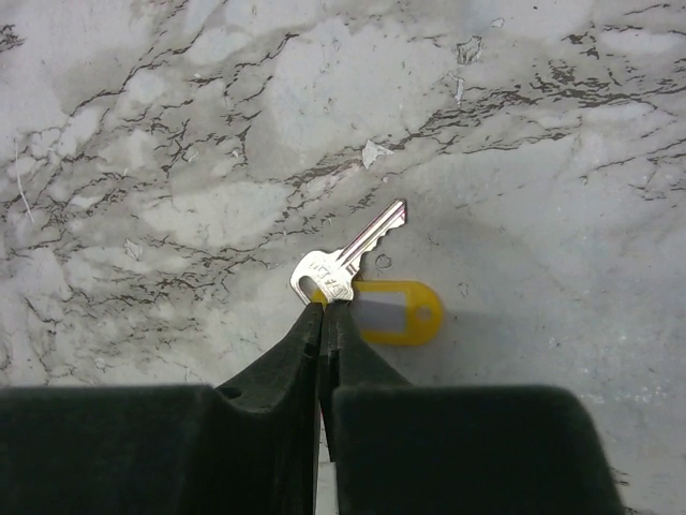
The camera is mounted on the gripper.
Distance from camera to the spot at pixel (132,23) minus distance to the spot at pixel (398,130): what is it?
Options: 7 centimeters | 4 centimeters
4 centimeters
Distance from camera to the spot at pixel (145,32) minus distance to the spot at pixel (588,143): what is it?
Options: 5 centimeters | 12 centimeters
5 centimeters
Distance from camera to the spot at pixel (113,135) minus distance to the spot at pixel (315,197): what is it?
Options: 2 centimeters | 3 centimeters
3 centimeters
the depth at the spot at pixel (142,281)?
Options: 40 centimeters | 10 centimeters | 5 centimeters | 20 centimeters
20 centimeters
